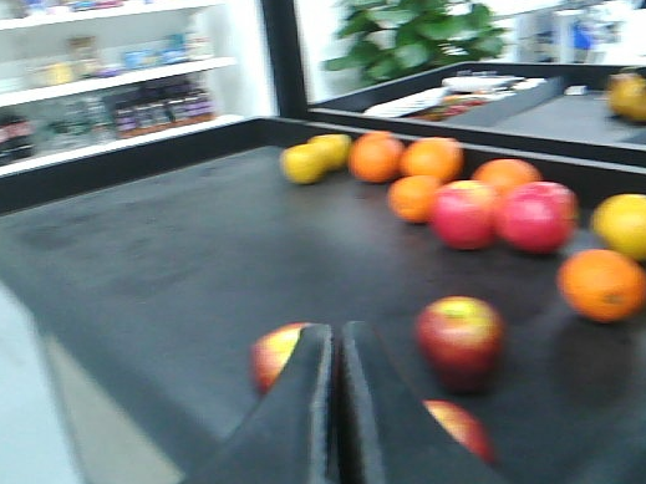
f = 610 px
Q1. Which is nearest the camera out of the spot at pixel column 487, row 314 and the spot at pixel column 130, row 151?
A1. the spot at pixel column 487, row 314

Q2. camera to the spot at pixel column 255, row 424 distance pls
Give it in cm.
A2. 8.3 cm

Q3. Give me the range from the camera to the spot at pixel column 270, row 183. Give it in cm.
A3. 122.1 cm

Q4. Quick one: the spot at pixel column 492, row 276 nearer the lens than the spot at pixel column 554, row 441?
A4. no

